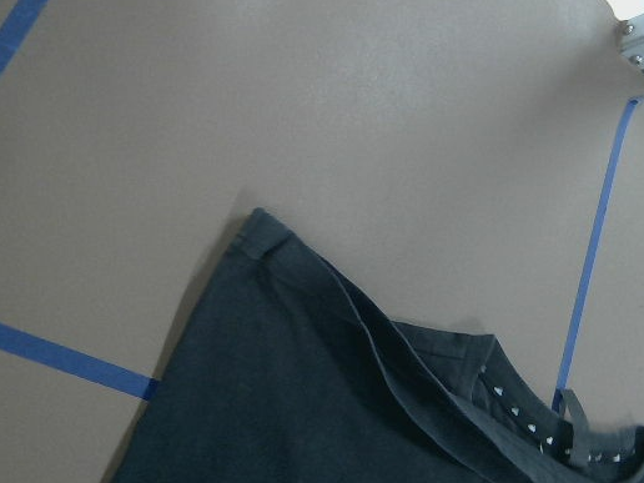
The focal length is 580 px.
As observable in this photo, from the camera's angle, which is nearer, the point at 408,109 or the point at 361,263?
the point at 361,263

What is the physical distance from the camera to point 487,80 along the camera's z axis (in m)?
0.401

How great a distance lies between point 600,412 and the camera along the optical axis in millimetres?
432

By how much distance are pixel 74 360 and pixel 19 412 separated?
0.097 ft

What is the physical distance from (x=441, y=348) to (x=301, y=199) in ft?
0.421

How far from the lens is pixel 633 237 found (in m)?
0.466

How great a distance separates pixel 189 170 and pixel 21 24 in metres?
0.098

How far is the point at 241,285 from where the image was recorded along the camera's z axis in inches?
11.85

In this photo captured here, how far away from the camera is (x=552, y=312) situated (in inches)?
16.34

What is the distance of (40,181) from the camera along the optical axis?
26.3 cm

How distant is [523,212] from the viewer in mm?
408

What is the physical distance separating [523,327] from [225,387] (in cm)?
21.7

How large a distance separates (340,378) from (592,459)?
0.741 feet

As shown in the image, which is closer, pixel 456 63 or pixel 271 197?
pixel 271 197

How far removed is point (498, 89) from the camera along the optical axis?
0.406 metres

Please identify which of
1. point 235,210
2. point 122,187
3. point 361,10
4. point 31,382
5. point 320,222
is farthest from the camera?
point 361,10

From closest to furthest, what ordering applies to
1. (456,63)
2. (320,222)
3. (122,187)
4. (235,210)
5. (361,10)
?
(122,187), (235,210), (320,222), (361,10), (456,63)

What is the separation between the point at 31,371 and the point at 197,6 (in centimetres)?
19.5

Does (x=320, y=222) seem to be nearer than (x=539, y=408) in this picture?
Yes

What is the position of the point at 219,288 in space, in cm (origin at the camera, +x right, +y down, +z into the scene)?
(-5.2, 2.4, 29.6)

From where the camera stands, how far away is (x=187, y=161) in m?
0.296

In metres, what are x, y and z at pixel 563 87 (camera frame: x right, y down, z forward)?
(0.186, -0.118, 0.439)

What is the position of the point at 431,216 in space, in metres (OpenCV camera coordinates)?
(0.070, -0.016, 0.369)
